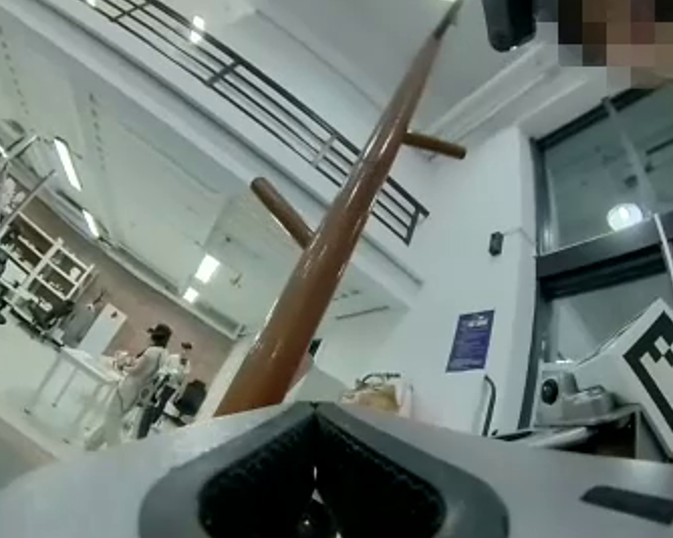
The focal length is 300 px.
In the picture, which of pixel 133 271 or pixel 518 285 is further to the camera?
pixel 133 271

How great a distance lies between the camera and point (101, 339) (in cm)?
537.6

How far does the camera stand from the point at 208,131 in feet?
7.25

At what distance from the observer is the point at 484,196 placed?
2834mm

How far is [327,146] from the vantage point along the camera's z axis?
3075 millimetres

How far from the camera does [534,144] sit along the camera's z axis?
305.7 centimetres

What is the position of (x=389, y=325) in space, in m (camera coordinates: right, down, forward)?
(0.526, 0.555, 2.961)

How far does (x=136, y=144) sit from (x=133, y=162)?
0.39m

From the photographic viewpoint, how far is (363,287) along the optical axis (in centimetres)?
297.8

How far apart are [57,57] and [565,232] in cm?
484.2

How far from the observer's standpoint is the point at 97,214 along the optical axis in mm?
5091

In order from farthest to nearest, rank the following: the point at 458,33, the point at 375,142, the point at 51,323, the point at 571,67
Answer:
1. the point at 51,323
2. the point at 458,33
3. the point at 571,67
4. the point at 375,142

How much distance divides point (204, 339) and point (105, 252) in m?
3.02

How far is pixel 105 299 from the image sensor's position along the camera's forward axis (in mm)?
5546

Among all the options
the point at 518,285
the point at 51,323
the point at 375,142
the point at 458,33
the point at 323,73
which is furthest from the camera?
the point at 51,323

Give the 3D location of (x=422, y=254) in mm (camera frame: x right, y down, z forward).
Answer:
(919, -148, 3216)

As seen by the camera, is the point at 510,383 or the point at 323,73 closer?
the point at 510,383

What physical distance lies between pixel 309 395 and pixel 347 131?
291.6 cm

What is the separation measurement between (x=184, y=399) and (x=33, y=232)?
5152mm

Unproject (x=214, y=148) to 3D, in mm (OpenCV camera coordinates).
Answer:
(-970, -973, 2213)

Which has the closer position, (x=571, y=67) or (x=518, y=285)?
(x=518, y=285)

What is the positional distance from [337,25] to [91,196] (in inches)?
198.26

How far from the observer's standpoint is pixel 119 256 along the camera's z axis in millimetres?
5776
